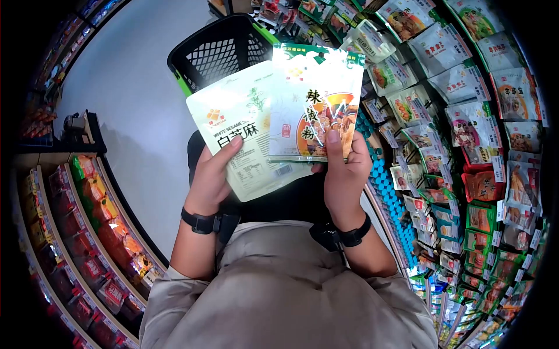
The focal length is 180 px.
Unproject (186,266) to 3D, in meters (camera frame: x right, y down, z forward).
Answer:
(-0.176, 0.166, 0.272)

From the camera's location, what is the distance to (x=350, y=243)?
276mm

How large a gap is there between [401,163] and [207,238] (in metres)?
0.739

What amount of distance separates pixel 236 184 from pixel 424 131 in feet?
2.032

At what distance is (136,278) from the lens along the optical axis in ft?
2.354

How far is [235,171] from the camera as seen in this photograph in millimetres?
270

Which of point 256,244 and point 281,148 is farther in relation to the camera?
point 256,244

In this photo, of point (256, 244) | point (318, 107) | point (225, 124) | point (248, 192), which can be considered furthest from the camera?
point (256, 244)

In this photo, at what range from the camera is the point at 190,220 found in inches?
10.89

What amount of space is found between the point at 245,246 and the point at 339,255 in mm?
217

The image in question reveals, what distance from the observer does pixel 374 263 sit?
277mm

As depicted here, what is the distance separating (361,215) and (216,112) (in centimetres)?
27.2

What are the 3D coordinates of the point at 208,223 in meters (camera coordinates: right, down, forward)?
(-0.124, 0.079, 0.286)

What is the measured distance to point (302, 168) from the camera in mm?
287

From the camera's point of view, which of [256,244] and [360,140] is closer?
[360,140]

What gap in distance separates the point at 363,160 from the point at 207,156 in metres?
0.225

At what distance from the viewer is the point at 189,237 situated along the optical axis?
0.277 metres

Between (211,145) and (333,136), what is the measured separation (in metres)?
0.172

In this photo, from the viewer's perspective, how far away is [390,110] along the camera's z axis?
60.0 centimetres

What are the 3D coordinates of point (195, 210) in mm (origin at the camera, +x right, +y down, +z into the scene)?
(-140, 54, 271)

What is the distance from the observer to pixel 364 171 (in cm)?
23.7

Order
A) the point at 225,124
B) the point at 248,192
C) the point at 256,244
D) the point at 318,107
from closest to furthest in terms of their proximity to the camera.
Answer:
the point at 318,107 → the point at 225,124 → the point at 248,192 → the point at 256,244
